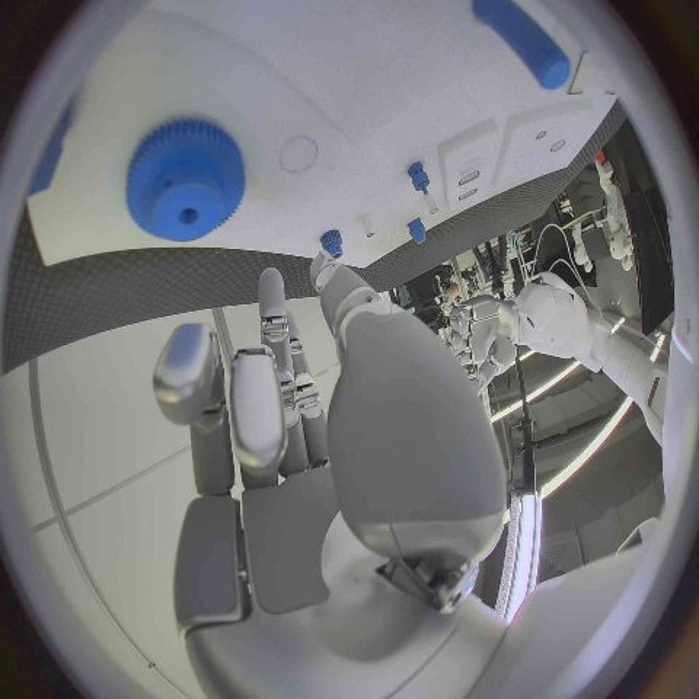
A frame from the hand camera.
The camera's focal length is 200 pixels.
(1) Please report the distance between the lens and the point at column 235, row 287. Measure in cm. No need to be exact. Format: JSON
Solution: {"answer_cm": 23}
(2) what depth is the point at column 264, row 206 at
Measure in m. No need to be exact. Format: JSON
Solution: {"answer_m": 0.12}
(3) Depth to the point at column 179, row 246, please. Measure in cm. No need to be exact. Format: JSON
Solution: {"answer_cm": 11}
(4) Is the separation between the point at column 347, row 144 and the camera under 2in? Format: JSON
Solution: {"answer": false}
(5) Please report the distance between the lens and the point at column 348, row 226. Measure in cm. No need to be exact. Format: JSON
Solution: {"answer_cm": 20}
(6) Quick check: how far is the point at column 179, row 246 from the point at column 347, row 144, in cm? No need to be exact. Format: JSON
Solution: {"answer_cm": 13}
